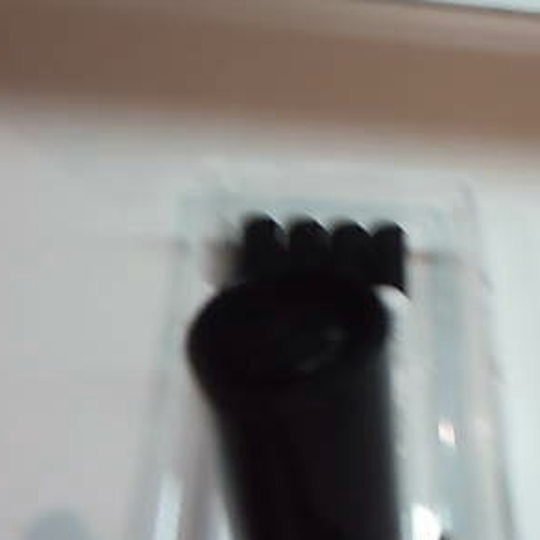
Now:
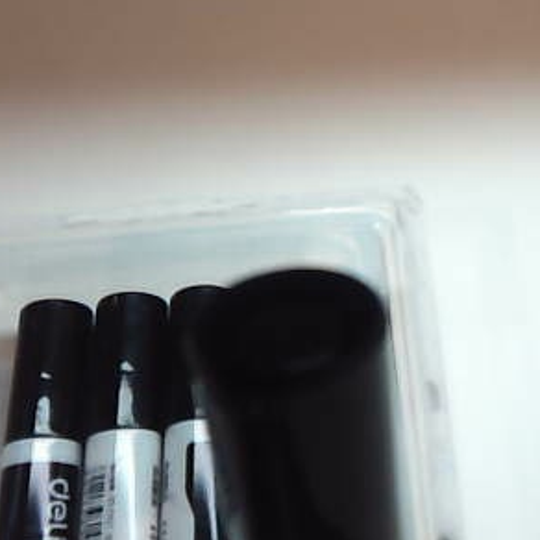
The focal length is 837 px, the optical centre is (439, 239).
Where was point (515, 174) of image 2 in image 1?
[532, 198]
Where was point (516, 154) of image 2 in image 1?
[534, 187]
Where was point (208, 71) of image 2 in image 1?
[343, 113]
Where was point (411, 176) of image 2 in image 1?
[467, 190]
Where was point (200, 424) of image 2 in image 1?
hidden
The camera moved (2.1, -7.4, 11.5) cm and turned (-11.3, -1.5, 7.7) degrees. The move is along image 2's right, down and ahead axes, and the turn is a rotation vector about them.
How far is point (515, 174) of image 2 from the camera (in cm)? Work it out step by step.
In image 1: (532, 198)
Lens distortion: small
With the camera's turn undone = (532, 198) rotated by (11.3, 1.5, -7.7) degrees = (540, 15)
Parallax in y = 15 − 174 = -159 px
Pixels from centre = 15 − 239 = -224 px
Depth = (focal length × move down − pixels from centre × move ahead) / parallax = (837 × (-7.4) − (-224) × 11.5) / (-159) = (-6193.8 − (-2576)) / (-159) = -3617.8 / (-159) = 22.8 cm
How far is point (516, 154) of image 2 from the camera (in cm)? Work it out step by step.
In image 1: (534, 187)
Lens distortion: small
With the camera's turn undone = (534, 187) rotated by (11.3, 1.5, -7.7) degrees = (540, 3)
Parallax in y = 3 − 154 = -151 px
Pixels from centre = 3 − 239 = -236 px
Depth = (focal length × move down − pixels from centre × move ahead) / parallax = (837 × (-7.4) − (-236) × 11.5) / (-151) = (-6193.8 − (-2714)) / (-151) = -3479.8 / (-151) = 23.0 cm
